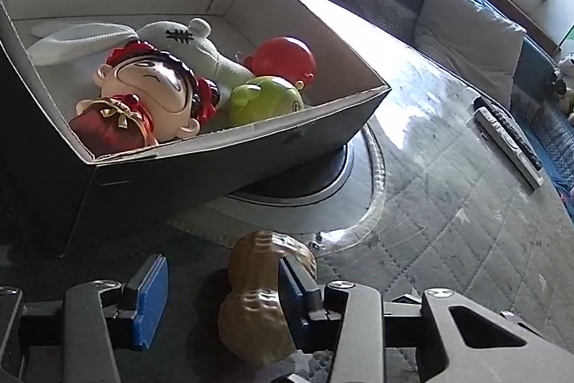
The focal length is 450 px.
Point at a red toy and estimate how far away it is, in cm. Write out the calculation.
Position in the image: (283, 56)
Edge pixels: (256, 51), (315, 70)
Apparent size = sqrt((315 - 256)^2 + (70 - 51)^2) = 62 px
True size: about 4.7 cm
Depth = focal length * true size / apparent size = 450 * 4.7 / 62 = 34.1 cm
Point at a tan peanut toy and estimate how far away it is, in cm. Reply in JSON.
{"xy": [252, 328], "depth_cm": 19.2}
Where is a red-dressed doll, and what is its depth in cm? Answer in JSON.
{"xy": [152, 100], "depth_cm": 23.8}
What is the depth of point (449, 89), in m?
0.669
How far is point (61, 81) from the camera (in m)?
0.266
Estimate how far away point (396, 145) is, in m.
0.439
